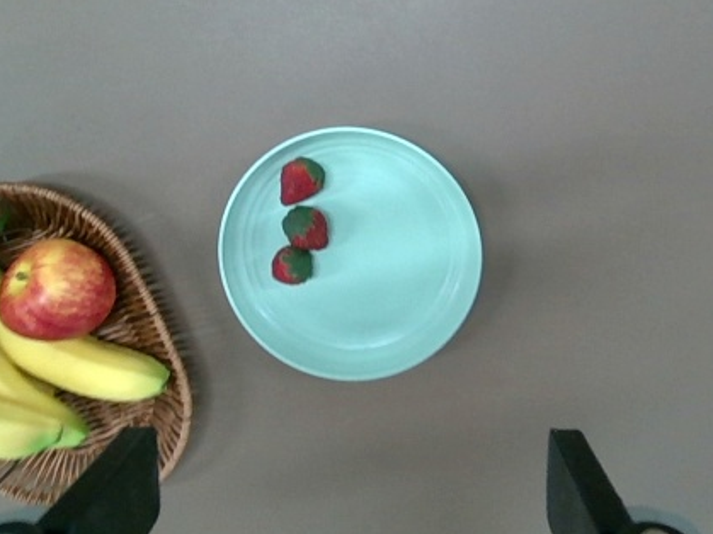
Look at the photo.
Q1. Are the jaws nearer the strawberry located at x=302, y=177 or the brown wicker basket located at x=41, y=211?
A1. strawberry

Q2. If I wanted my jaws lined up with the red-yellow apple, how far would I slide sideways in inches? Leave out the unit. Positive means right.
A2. -8.9

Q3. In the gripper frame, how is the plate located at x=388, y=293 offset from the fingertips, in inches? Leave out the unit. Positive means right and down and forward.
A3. 0.1, 1.9, 14.0

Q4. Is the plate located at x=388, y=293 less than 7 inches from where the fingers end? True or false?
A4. False

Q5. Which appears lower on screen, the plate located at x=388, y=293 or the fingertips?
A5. The fingertips

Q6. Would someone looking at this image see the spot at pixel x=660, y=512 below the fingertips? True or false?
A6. True

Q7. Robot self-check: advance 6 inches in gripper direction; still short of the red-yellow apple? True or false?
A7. True

